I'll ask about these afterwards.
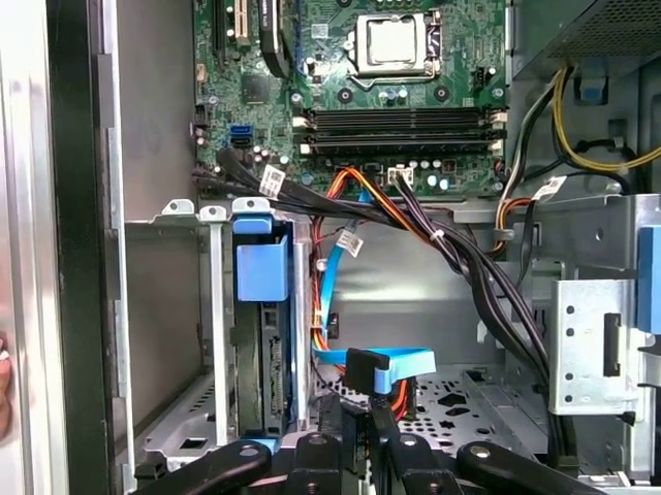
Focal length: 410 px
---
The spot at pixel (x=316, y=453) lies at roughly 10 cm from the camera.
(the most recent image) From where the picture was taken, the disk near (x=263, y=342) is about 20 cm away.
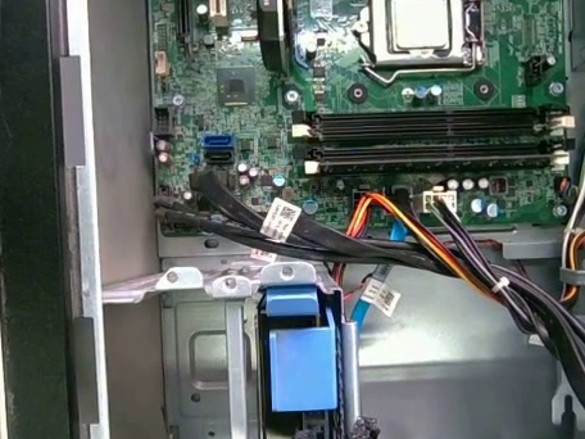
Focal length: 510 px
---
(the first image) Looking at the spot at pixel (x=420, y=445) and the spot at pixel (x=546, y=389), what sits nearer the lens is the spot at pixel (x=420, y=445).
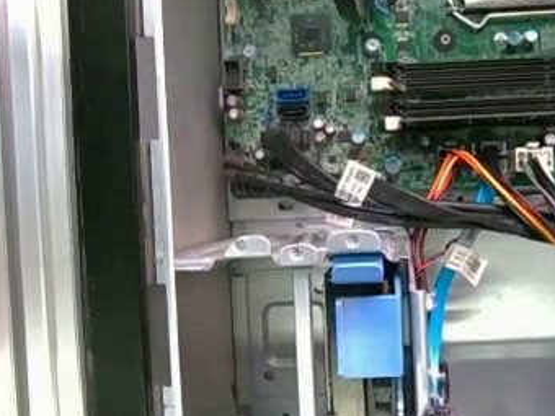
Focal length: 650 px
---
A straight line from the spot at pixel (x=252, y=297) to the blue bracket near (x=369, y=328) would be 17 cm long.
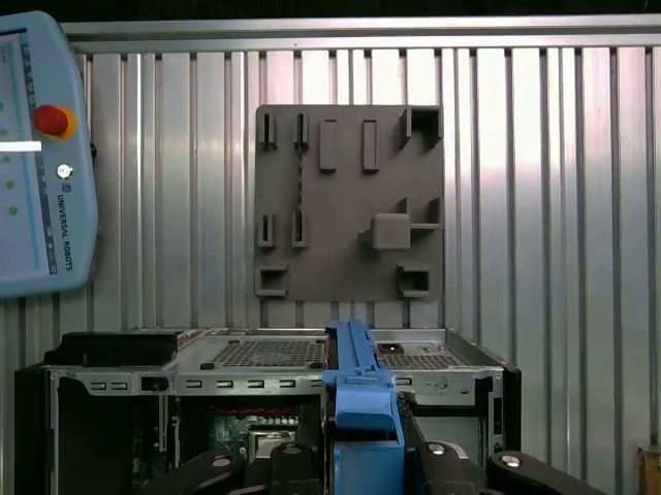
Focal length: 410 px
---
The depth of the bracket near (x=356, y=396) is 13 cm.
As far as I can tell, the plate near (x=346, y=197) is 45 cm from the camera.
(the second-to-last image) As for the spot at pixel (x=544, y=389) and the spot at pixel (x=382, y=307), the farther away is the spot at pixel (x=544, y=389).
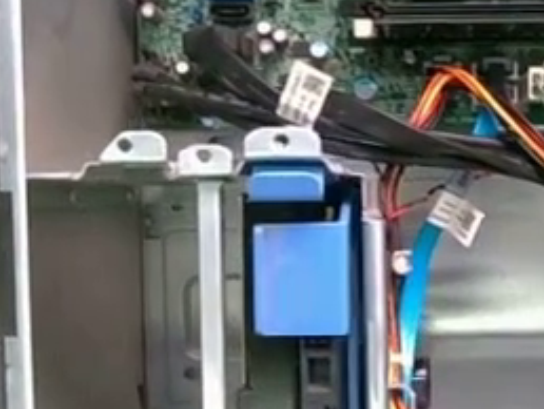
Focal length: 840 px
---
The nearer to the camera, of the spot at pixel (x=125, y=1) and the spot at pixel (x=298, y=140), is the spot at pixel (x=298, y=140).
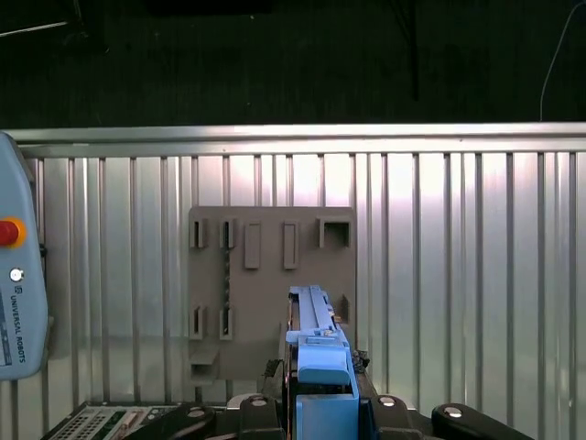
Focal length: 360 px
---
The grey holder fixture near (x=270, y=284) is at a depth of 45 cm.
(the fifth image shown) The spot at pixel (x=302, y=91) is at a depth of 26 cm.
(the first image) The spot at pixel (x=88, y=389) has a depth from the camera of 18 cm.
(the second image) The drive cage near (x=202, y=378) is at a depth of 31 cm.
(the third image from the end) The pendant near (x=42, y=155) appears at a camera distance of 42 cm.
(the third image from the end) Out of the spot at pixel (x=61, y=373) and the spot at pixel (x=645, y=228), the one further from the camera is the spot at pixel (x=645, y=228).
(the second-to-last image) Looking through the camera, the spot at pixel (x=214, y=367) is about 20 cm away.
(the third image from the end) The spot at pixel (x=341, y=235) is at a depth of 45 cm.
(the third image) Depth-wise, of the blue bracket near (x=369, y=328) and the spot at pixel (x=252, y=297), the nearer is the blue bracket near (x=369, y=328).
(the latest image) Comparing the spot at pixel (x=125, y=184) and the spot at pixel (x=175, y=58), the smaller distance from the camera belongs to the spot at pixel (x=125, y=184).
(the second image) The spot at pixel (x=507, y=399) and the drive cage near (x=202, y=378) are 19 cm apart.
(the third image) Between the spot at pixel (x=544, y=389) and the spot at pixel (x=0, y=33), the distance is 37 cm.
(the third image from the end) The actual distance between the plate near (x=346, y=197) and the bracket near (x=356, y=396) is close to 33 cm.
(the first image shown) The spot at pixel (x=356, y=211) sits 27 cm from the camera.
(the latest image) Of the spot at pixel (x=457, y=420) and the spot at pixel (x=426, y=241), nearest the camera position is the spot at pixel (x=457, y=420).
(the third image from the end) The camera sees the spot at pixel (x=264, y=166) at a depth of 45 cm.
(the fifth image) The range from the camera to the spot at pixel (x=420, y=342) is 34 cm.
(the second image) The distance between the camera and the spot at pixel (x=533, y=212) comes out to 30 cm.
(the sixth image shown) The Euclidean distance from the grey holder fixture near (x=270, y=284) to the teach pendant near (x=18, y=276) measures 29 cm.
